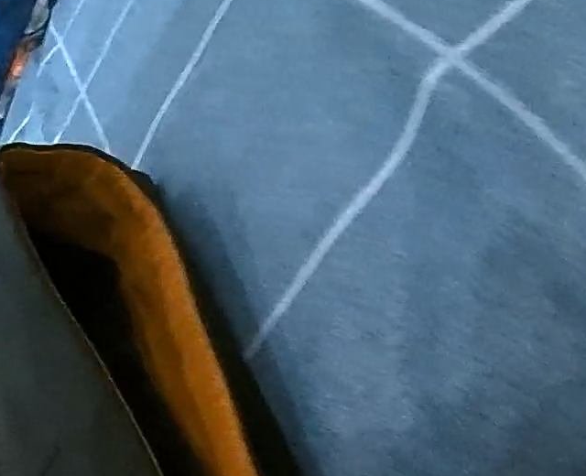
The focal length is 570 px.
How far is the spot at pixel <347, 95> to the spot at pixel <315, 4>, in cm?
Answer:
4.3 centimeters
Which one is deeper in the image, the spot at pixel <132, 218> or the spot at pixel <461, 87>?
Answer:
the spot at pixel <132, 218>
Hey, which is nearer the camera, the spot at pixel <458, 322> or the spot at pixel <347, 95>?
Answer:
the spot at pixel <458, 322>
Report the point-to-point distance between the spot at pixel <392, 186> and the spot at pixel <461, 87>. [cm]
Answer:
3.0 centimeters
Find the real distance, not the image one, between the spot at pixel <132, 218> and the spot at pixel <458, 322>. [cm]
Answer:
11.7 centimeters
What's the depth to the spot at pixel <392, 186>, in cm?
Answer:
13.5 centimeters
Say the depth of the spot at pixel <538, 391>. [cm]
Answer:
9.9 centimeters
